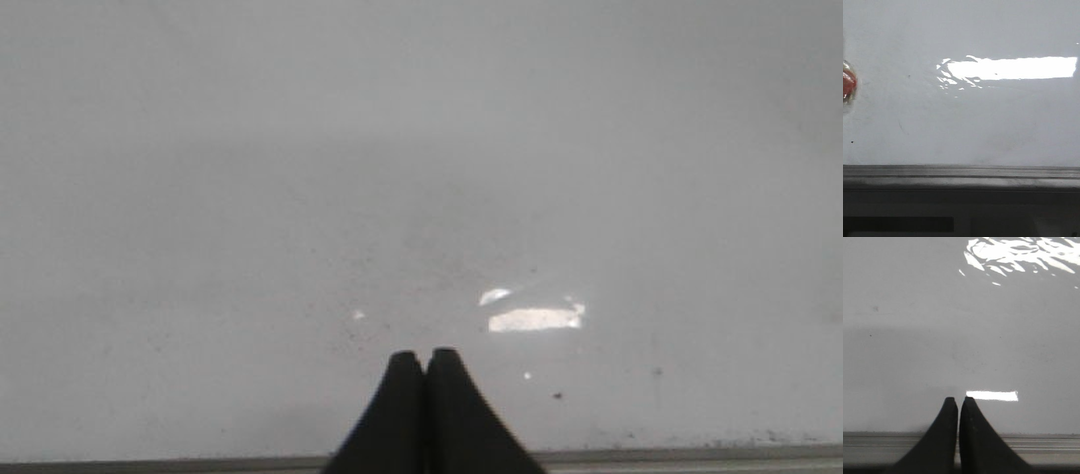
> Estimate the distance from the camera to the bare board seen at (949, 325).
Approx. 16.5 centimetres
> What left/right and up/down correction puts the bare board seen at (949, 325) dead ahead of the jaws?
Left: 0.6 centimetres; up: 2.7 centimetres
